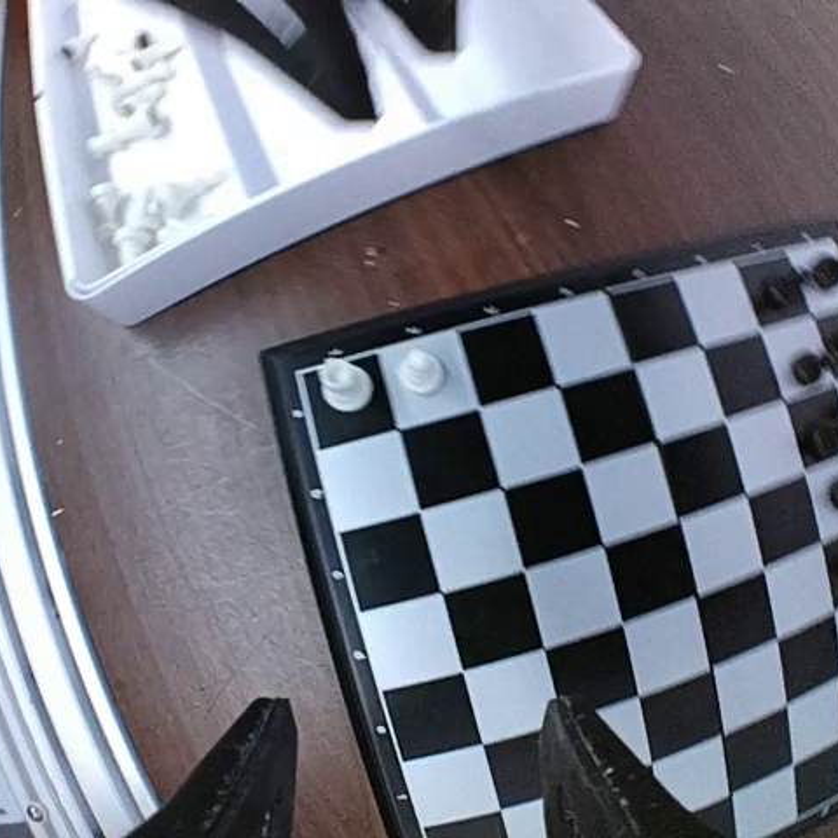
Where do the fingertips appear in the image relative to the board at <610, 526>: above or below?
below
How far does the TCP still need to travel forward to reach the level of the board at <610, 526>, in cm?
12 centimeters
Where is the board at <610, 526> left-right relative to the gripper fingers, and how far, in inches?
3 inches right
